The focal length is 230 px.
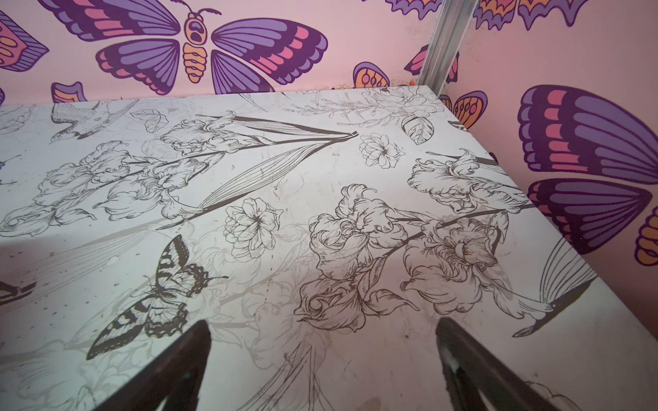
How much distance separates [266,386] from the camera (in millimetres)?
146

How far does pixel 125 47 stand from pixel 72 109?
0.11 meters

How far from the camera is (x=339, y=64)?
1.316ft

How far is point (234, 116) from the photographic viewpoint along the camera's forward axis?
0.33 meters

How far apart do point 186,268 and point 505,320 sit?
25.5 cm

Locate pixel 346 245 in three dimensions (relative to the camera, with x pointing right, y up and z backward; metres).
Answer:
(0.020, -0.035, -0.211)

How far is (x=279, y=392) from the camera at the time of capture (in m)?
0.14

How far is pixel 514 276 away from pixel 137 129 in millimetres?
451

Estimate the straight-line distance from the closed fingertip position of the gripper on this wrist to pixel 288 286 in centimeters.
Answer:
9.6

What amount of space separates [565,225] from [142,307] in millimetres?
421

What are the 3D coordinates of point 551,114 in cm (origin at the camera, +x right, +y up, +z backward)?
(26.0, 9.4, -26.3)

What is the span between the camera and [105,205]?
0.746 feet

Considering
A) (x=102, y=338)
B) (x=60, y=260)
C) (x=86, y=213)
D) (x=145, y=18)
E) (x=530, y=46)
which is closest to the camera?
(x=102, y=338)

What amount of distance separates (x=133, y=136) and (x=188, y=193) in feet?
0.45

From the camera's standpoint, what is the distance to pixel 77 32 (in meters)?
0.31

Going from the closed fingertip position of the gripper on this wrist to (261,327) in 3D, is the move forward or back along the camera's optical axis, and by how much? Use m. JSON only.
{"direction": "forward", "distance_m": 0.071}

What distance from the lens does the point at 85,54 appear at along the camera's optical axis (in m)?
0.33

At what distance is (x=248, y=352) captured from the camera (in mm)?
157

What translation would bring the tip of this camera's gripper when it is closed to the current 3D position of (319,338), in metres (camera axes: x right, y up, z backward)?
(-0.004, -0.039, -0.068)

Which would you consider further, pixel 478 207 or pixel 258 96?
pixel 258 96

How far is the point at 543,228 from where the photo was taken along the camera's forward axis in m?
0.23

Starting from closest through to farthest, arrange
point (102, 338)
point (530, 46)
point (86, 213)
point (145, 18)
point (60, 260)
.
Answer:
1. point (102, 338)
2. point (60, 260)
3. point (86, 213)
4. point (530, 46)
5. point (145, 18)

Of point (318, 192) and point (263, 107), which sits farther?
point (263, 107)

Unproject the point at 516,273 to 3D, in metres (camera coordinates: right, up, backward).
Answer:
(0.166, -0.057, -0.199)

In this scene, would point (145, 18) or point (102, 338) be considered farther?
point (145, 18)

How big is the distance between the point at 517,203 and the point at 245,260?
0.938 feet

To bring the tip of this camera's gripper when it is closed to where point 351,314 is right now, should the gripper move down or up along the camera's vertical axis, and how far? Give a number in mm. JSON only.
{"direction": "down", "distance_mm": 27}
